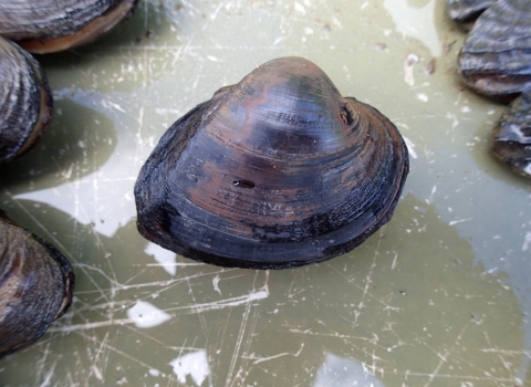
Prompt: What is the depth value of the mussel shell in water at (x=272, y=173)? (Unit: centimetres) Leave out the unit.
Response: 11.9

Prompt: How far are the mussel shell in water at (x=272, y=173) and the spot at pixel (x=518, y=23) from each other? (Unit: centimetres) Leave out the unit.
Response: 10.1

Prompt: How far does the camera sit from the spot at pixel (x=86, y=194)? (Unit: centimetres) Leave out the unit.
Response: 16.1

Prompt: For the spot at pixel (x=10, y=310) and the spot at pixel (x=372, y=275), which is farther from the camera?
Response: spot at pixel (x=372, y=275)

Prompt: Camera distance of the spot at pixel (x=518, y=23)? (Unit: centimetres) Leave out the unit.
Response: 14.6

